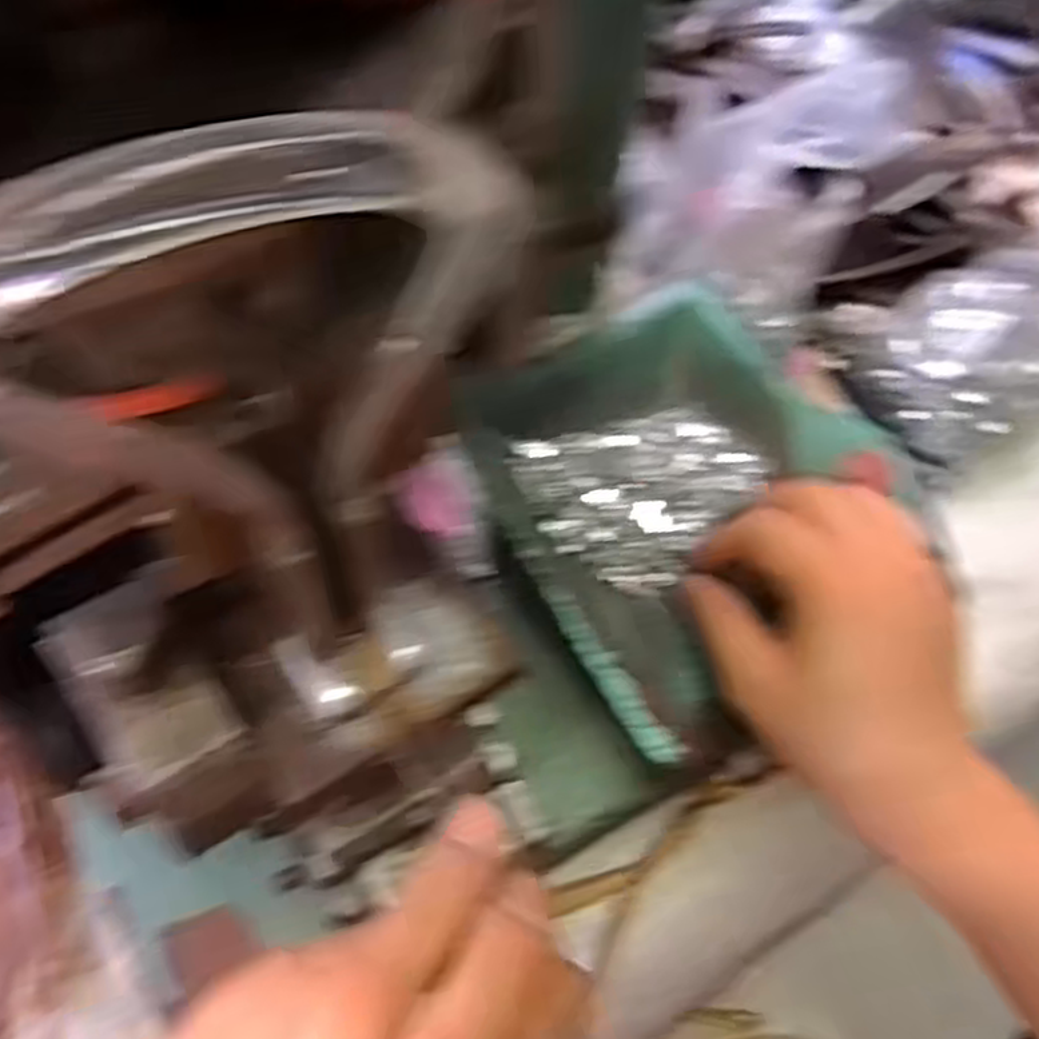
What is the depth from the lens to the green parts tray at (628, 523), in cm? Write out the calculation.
Edge pixels: (698, 289), (671, 772)
Actual span across the line of sight ≈ 21.2 cm
Span in pixels = √((698 - 671)² + (772 - 289)²) = 484 px
Focal length ≈ 1020 px
Depth = focal length × actual span / span in pixels = 1020 × 21.2 / 484 = 44.7 cm
